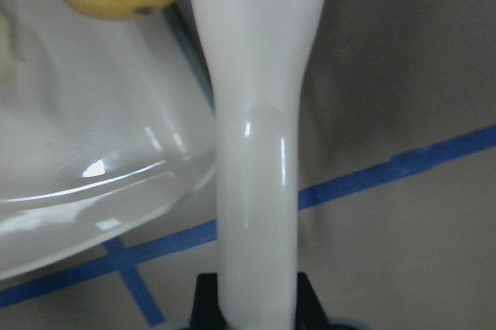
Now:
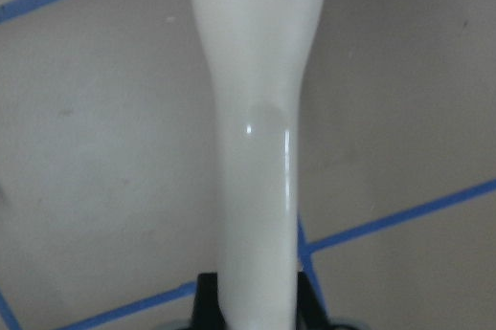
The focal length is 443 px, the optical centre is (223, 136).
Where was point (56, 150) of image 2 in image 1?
out of view
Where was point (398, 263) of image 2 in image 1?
out of view
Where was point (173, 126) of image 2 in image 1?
out of view
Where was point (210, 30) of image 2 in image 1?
moved
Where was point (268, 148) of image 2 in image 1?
moved
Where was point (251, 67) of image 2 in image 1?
moved
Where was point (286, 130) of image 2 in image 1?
moved
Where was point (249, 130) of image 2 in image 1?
moved
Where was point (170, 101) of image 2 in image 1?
out of view
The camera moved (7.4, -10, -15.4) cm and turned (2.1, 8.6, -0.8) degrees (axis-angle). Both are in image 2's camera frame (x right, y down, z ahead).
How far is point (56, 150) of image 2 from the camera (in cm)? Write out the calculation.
Same point in image 1: out of view, so can't triangulate
Depth ~ 31.3 cm
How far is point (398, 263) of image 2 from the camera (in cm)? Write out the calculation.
Same point in image 1: out of view, so can't triangulate
Depth ~ 36.6 cm
